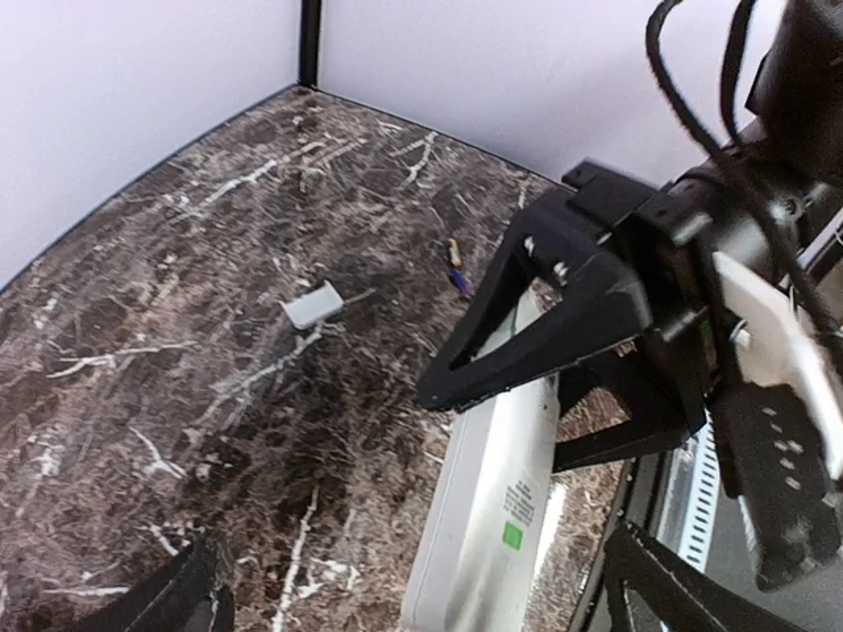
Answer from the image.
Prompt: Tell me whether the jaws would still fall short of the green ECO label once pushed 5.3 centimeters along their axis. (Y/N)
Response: N

